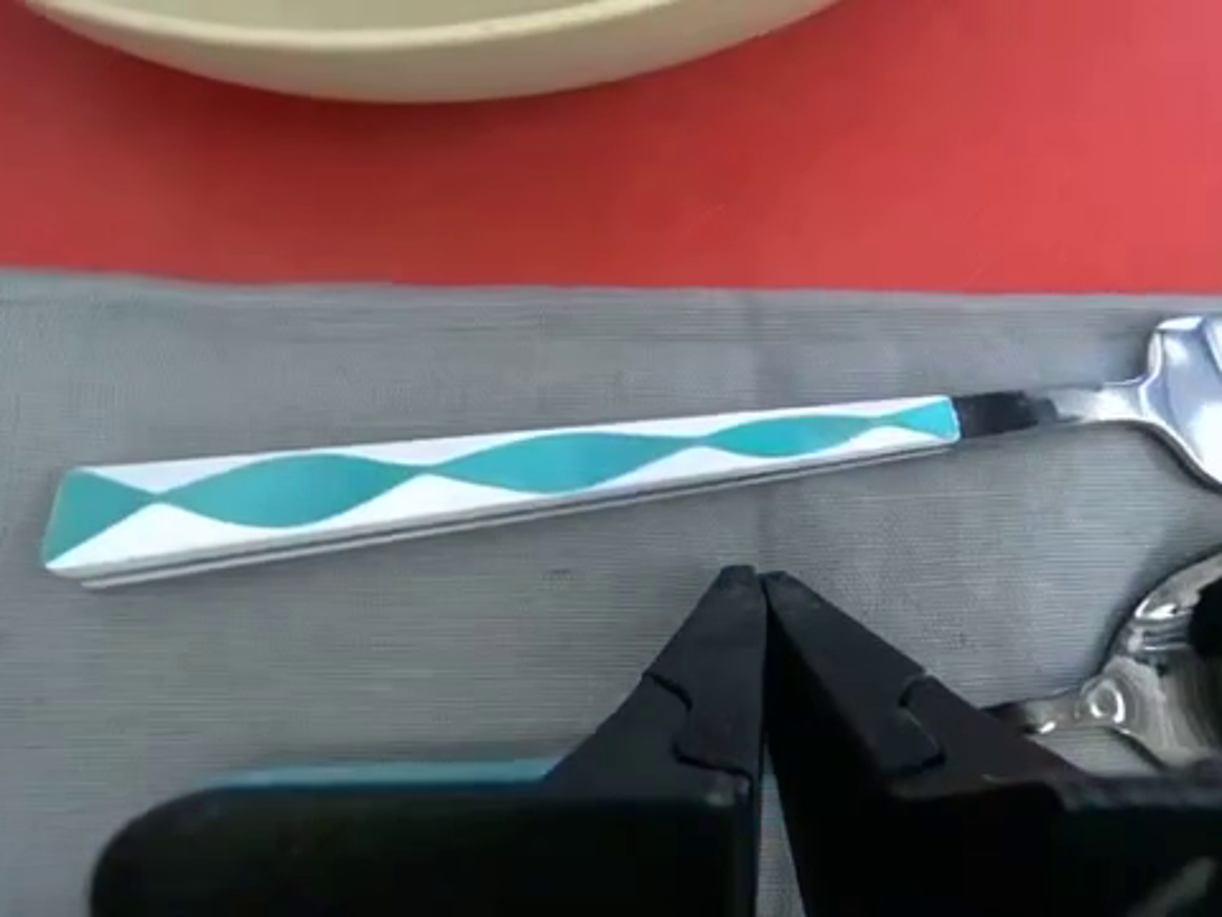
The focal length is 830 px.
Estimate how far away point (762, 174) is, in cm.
14.2
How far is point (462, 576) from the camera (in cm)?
12.2
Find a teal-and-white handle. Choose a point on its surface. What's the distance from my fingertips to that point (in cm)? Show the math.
Where the fingertips would meet: pixel (769, 603), depth: about 10.9 cm
Teal-and-white handle: pixel (154, 520), depth: about 11.6 cm
Forward = object depth - fingertip depth = 11.6 - 10.9 = 0.7 cm
Right of the fingertips: about -8.6 cm
Down from the fingertips: about -1.0 cm
Straight-line distance = sqrt(forward^2 + right^2 + down^2) = sqrt(0.7^2 + (-8.6)^2 + (-1.0)^2) = 8.7 cm
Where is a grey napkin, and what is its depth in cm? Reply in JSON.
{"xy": [62, 701], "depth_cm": 11.7}
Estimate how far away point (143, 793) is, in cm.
11.3
